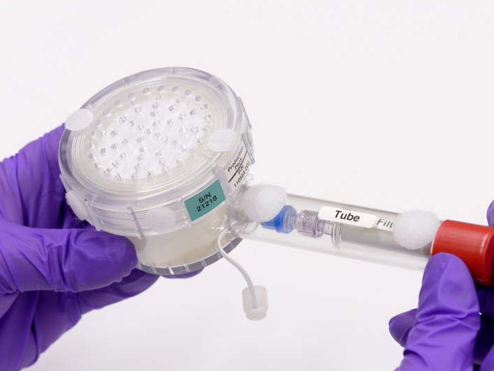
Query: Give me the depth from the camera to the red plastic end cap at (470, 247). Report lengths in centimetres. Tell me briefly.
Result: Close to 43.6 centimeters.
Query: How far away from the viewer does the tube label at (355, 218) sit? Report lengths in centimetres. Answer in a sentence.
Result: I'd estimate 46.0 centimeters.
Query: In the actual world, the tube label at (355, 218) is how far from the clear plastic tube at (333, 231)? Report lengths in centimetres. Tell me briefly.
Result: Just about 1.5 centimeters.
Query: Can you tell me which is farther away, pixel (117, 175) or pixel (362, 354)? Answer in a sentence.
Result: That's pixel (362, 354).
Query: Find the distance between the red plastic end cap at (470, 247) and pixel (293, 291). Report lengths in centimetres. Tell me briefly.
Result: Around 16.9 centimeters.
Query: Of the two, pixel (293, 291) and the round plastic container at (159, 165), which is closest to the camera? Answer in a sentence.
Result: The round plastic container at (159, 165) is closer to the camera.
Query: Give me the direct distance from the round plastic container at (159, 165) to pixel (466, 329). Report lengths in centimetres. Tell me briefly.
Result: ~15.0 centimeters
